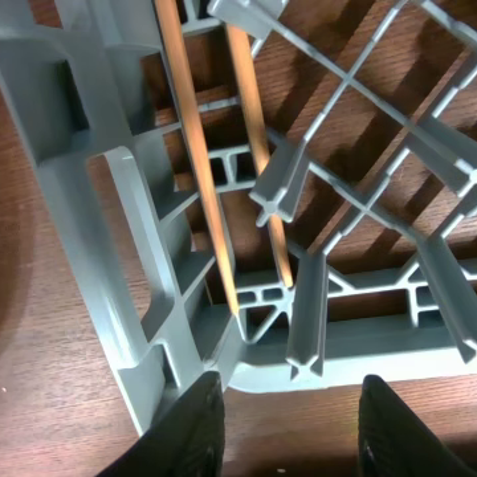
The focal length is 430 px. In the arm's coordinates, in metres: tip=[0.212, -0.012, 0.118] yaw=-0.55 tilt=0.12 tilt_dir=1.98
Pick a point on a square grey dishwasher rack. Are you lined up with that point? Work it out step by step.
Square grey dishwasher rack: pixel (68, 72)
Spot straight below the gripper: (311, 218)
Error right in the picture ~ -0.067 m
Error up in the picture ~ 0.067 m
Picture right, in the arm's axes = (cos(yaw), sin(yaw)) = (cos(-0.55), sin(-0.55)) = (0.853, -0.523)
Picture up, in the arm's axes = (-sin(yaw), cos(yaw)) = (0.523, 0.853)
Move = error right * picture right + error up * picture up = -0.067 * (0.853, -0.523) + 0.067 * (0.523, 0.853) = (-0.022, 0.092) m
Goal = tip + move = (0.212, -0.012) + (-0.022, 0.092) = (0.190, 0.080) m
Distance to move = sqrt((-0.022)**2 + 0.092**2) = 0.095 m
Lined up (within 0.02 m)? 0.095 >= 0.02, so no
